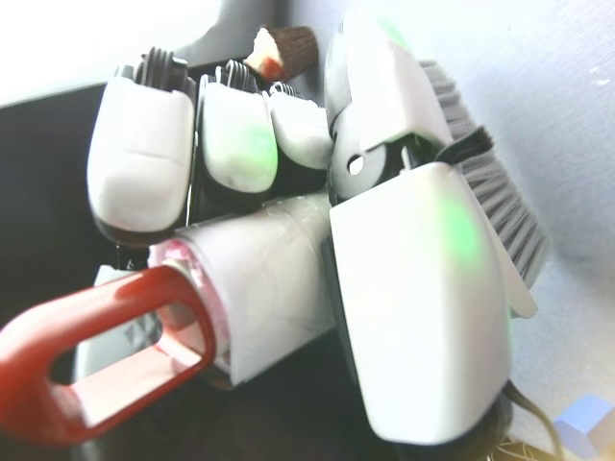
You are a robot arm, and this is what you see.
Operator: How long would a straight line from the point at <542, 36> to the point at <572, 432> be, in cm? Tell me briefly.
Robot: Just about 25.8 centimeters.
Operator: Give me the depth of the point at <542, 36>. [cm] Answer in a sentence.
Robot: Its depth is about 15.8 centimeters.
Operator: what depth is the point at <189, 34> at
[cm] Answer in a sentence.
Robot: It's 36.3 centimeters away.
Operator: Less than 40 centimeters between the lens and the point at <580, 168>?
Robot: Yes.
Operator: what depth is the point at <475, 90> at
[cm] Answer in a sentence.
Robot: I'd say 20.7 centimeters.
